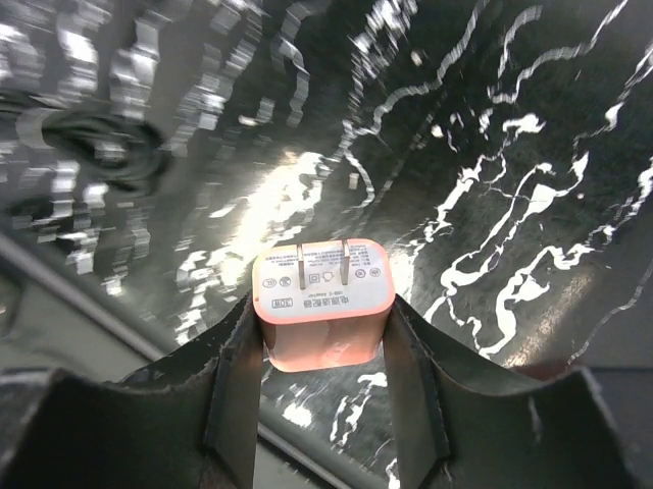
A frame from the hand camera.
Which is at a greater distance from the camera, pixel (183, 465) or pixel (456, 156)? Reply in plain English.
Pixel (456, 156) is the farther one.

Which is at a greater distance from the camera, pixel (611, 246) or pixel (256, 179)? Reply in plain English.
Pixel (256, 179) is the farther one.

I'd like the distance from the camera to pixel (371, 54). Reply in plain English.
It's roughly 10.4 inches from the lens.

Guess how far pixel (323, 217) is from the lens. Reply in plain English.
It's about 11.7 inches away.

